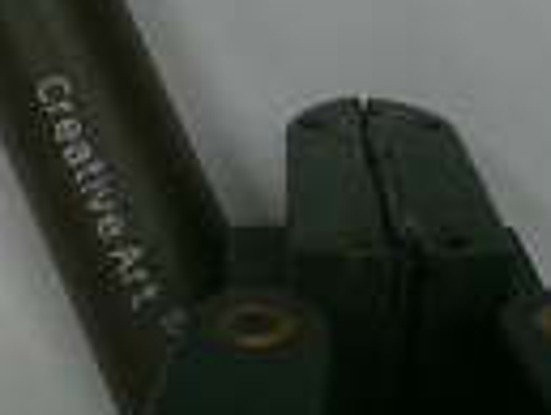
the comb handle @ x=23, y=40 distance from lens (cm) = 10.1
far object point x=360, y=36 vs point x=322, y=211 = point x=360, y=36
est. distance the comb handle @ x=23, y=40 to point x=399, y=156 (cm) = 4.4
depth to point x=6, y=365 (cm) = 11.0
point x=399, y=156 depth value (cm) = 8.8
